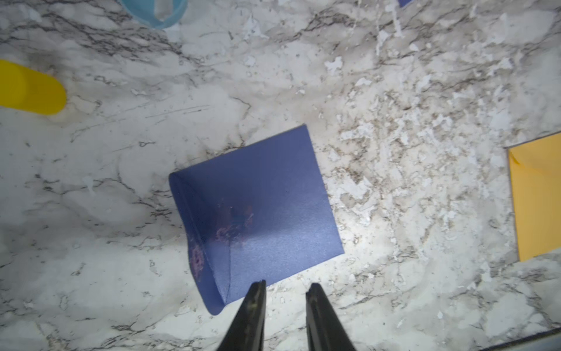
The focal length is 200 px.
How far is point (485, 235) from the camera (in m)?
0.193
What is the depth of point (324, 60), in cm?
16.1
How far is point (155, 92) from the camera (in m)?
0.147
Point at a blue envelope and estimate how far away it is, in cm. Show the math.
Pixel: (266, 196)
Edge pixels: (187, 246), (327, 195)
Apparent size = √((327 − 187)² + (246 − 195)²) = 149 px
Physical size ≈ 11.9 cm
Distance = focal length × physical size / apparent size = 200 × 11.9 / 149 = 16.0 cm
